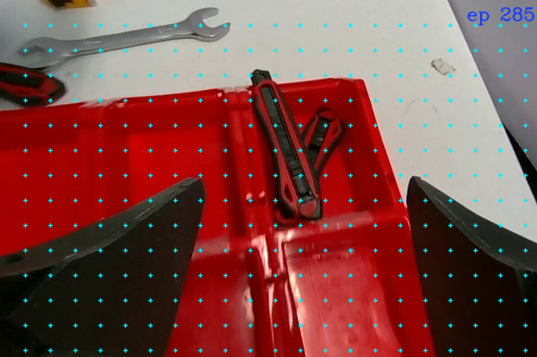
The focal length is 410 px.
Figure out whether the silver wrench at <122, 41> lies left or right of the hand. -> Left
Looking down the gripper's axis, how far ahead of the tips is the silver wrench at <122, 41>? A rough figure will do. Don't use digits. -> Twelve inches
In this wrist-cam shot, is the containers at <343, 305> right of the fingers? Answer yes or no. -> Yes
